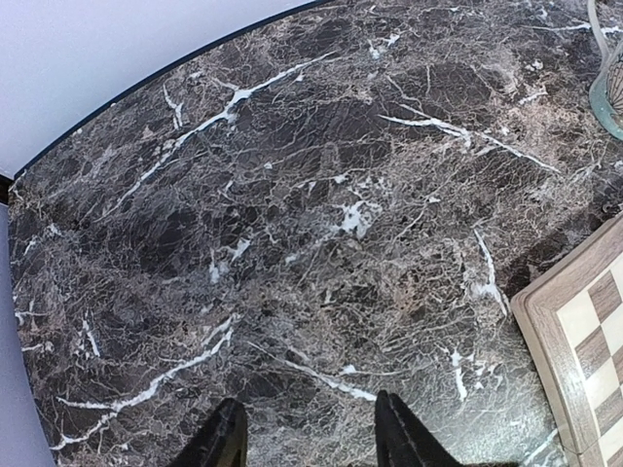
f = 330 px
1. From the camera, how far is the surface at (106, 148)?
12.4 in
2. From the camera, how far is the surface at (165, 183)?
11.3 in
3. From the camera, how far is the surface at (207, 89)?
12.1 in
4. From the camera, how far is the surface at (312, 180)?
10.4 in
